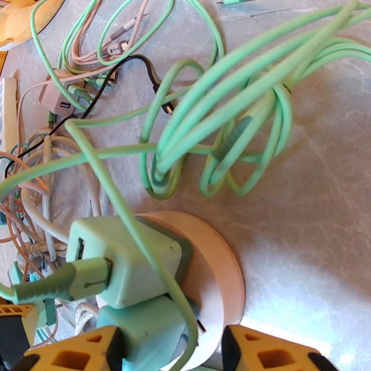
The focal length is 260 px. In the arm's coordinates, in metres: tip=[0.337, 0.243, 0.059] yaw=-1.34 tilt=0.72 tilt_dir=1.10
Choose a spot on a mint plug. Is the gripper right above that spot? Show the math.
Mint plug: at (124, 263)
Spot straight below the gripper: (189, 318)
Error right in the image ≈ -0.014 m
Error up in the image ≈ 0.026 m
Image right, in the arm's axes = (cos(yaw), sin(yaw)) = (cos(-1.34), sin(-1.34)) = (0.229, -0.973)
Image up, in the arm's axes = (-sin(yaw), cos(yaw)) = (0.973, 0.229)
Move = error right × image right + error up × image up = -0.014 × (0.229, -0.973) + 0.026 × (0.973, 0.229) = (0.022, 0.020) m
Target = tip + move = (0.337, 0.243) + (0.022, 0.020) = (0.359, 0.263) m
Length of the move = √(0.022² + 0.020²) = 0.030 m
Lined up (within 0.02 m)? 0.030 ≥ 0.02, so no
